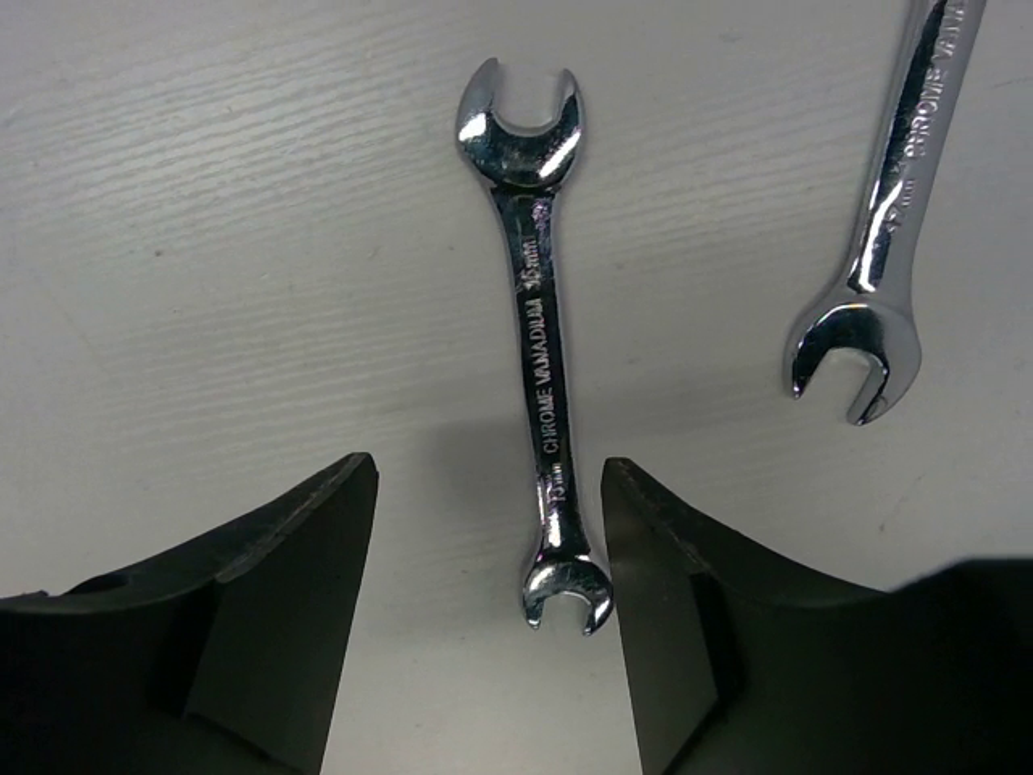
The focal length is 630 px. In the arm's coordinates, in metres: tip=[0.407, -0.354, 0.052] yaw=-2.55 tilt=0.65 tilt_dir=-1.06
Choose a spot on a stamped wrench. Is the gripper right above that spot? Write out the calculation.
Stamped wrench: pixel (541, 346)
Going straight down, the gripper lands at: (485, 438)
Gap right in the picture ~ 0.014 m
Gap up in the picture ~ 0.027 m
Picture right, in the arm's axes = (cos(yaw), sin(yaw)) = (cos(-2.55), sin(-2.55)) = (-0.830, -0.558)
Picture up, in the arm's axes = (-sin(yaw), cos(yaw)) = (0.558, -0.830)
Move = gap right * picture right + gap up * picture up = 0.014 * (-0.830, -0.558) + 0.027 * (0.558, -0.830) = (0.003, -0.030) m
New position = tip + move = (0.407, -0.354) + (0.003, -0.030) = (0.410, -0.384) m
Length of the move = sqrt(0.003**2 + (-0.030)**2) = 0.030 m
Lined up (within 0.02 m)? 0.030 >= 0.02, so no
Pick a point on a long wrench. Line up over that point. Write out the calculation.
Long wrench: pixel (891, 212)
Going straight down, the gripper lands at: (485, 438)
Gap right in the picture ~ 0.101 m
Gap up in the picture ~ 0.060 m
Picture right, in the arm's axes = (cos(yaw), sin(yaw)) = (cos(-2.55), sin(-2.55)) = (-0.830, -0.558)
Picture up, in the arm's axes = (-sin(yaw), cos(yaw)) = (0.558, -0.830)
Move = gap right * picture right + gap up * picture up = 0.101 * (-0.830, -0.558) + 0.060 * (0.558, -0.830) = (-0.050, -0.106) m
New position = tip + move = (0.407, -0.354) + (-0.050, -0.106) = (0.357, -0.460) m
Length of the move = sqrt((-0.050)**2 + (-0.106)**2) = 0.117 m
Lined up already (within 0.02 m)? 0.117 >= 0.02, so no
